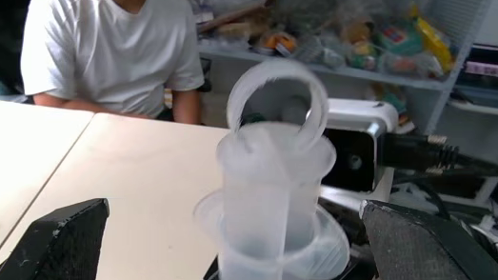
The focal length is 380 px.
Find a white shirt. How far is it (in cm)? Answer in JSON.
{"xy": [89, 50], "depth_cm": 92.1}
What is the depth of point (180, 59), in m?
1.080
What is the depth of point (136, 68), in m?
1.009
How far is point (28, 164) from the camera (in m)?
0.537
